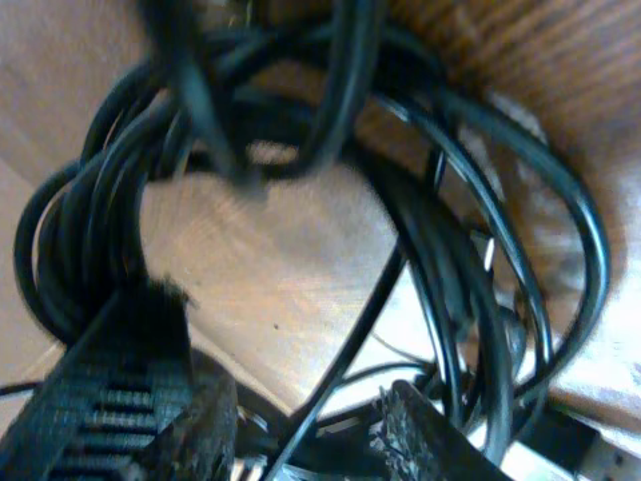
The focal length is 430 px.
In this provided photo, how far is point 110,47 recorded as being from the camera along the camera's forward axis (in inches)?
5.18

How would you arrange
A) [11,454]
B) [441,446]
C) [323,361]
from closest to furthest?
[441,446] < [11,454] < [323,361]

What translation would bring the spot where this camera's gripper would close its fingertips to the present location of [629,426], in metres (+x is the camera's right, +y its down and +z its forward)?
(0.079, 0.013, 0.014)

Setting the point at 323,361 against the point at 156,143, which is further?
the point at 323,361

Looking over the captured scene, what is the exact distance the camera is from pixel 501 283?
0.096m

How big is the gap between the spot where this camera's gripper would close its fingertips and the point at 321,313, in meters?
0.110

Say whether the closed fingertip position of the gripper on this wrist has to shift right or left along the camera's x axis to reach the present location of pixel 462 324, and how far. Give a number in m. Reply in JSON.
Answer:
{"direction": "right", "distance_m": 0.029}

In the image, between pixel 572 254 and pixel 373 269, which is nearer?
pixel 572 254

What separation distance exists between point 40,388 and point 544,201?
0.343 ft

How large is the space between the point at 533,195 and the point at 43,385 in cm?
10.3

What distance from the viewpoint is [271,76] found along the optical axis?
0.091 meters

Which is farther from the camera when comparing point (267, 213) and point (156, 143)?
point (267, 213)

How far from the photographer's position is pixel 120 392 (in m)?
0.093

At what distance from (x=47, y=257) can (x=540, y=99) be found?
0.322 ft

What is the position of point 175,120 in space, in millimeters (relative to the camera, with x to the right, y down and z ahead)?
(-27, -22, 79)

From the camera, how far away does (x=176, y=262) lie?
368mm

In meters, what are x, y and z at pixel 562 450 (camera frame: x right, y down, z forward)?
(0.066, 0.057, 0.118)

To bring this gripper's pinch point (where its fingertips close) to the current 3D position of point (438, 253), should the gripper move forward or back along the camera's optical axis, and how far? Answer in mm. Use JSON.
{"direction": "back", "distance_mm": 17}

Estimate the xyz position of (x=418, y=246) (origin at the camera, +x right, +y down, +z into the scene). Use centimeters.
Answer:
(1.7, 0.1, 7.7)

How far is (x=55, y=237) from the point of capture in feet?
0.304

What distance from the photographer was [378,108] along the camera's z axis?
79 mm

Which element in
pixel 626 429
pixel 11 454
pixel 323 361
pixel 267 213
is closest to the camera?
pixel 11 454

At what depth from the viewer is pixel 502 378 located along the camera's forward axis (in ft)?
0.289

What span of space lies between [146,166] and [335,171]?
1.68 inches

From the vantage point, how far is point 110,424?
0.301 ft

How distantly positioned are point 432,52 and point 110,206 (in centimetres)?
6.8
